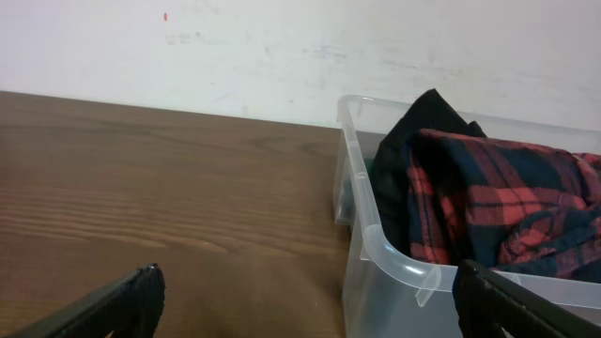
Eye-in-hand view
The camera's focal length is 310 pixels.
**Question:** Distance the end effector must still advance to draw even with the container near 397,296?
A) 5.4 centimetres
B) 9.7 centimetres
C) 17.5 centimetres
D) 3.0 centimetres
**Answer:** A

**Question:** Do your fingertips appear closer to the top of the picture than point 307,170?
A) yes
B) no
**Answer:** B

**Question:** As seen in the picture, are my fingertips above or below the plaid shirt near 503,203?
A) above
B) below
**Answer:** B

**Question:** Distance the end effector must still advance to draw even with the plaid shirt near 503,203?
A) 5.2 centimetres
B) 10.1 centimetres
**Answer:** B

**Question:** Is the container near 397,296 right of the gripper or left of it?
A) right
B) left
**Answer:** A

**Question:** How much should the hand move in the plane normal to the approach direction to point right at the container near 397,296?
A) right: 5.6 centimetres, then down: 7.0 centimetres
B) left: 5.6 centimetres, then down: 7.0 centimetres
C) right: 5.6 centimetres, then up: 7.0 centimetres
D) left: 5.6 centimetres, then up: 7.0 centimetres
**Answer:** A

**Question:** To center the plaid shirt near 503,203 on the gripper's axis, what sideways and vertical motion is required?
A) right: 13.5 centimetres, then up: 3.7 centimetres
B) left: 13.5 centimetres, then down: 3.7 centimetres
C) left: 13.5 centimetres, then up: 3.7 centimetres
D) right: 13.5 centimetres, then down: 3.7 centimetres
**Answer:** D

